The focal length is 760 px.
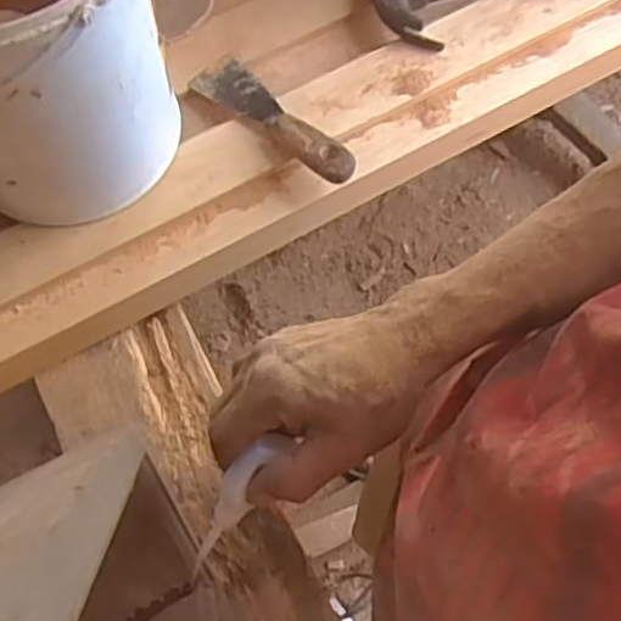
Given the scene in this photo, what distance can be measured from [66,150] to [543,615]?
14.97 inches

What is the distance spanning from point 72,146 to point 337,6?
0.291 meters

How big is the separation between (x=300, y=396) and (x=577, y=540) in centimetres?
15.3

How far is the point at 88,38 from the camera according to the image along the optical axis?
42.0 centimetres

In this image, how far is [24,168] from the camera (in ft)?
1.635

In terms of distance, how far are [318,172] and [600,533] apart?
1.175 feet

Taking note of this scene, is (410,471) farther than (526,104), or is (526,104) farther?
(526,104)

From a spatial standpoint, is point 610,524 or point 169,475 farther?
point 169,475

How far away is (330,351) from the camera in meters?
0.403

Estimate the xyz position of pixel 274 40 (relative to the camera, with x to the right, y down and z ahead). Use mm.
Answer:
(-31, -230, 643)

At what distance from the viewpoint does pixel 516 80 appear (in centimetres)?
64.1

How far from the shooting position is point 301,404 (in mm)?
393

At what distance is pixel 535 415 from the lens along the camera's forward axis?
36.9 cm

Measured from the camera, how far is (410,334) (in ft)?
1.326

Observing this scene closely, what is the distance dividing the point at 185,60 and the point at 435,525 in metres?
0.435

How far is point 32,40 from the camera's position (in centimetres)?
39.7

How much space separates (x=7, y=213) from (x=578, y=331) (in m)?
0.410

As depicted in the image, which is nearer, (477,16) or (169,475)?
(169,475)

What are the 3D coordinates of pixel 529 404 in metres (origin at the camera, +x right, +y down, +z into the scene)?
(0.104, 0.045, 0.376)

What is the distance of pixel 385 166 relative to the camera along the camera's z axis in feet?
2.000

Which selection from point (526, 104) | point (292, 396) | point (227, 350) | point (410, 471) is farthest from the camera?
point (227, 350)

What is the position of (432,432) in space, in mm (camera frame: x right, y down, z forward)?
(80, 80, 508)

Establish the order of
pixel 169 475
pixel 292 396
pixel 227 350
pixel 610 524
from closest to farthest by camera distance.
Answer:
1. pixel 610 524
2. pixel 292 396
3. pixel 169 475
4. pixel 227 350
